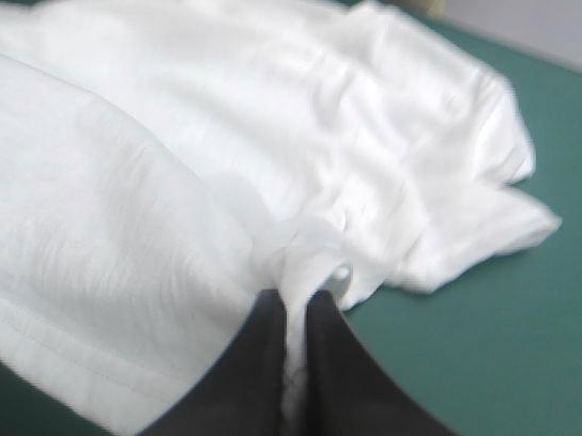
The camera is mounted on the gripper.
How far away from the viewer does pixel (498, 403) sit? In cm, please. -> approx. 31.7 cm
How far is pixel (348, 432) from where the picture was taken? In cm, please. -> approx. 6.9 cm
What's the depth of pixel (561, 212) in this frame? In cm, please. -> approx. 36.8 cm
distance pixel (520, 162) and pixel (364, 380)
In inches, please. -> approx. 13.0 in
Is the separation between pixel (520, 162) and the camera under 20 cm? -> no
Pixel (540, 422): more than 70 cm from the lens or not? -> no
